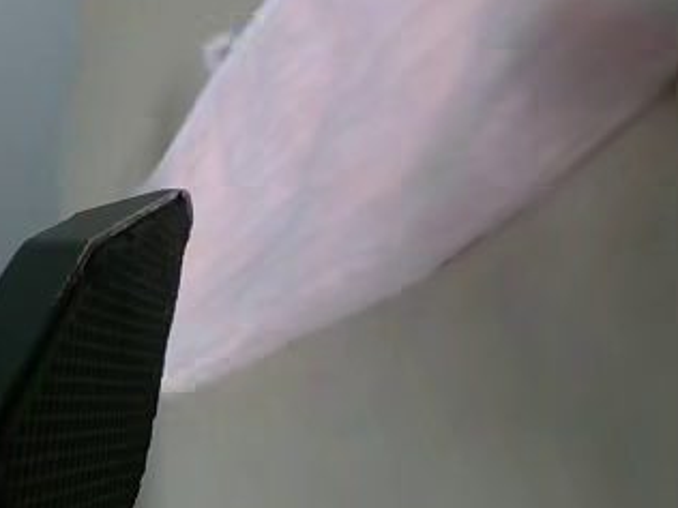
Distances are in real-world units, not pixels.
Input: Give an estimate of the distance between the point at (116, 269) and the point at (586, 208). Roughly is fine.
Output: 9 centimeters.
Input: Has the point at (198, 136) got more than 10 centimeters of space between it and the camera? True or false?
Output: True.
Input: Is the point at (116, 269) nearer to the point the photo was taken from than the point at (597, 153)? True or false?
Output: True.
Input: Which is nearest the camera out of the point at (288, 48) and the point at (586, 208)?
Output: The point at (586, 208).
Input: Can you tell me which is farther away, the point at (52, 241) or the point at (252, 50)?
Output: The point at (252, 50).
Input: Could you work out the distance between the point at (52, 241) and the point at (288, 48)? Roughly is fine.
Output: 20 centimeters.
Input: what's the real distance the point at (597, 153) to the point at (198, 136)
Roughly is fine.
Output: 22 centimeters.
